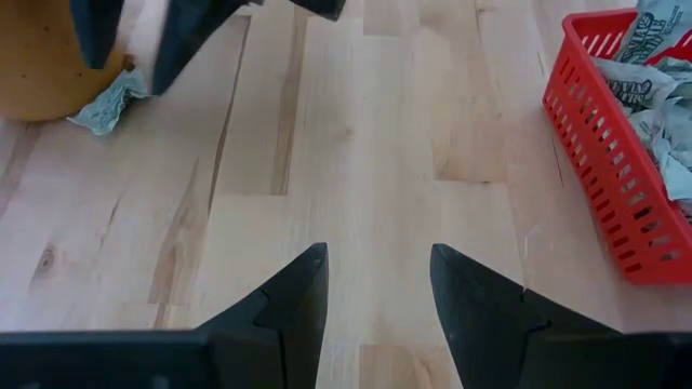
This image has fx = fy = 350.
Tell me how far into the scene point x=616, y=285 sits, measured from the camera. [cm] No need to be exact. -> 18
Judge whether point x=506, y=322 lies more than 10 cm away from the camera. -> nope
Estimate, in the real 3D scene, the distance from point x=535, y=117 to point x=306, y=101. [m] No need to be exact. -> 0.15
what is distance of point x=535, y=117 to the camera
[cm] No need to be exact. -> 23
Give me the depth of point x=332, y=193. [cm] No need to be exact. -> 21
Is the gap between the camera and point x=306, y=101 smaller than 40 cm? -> yep
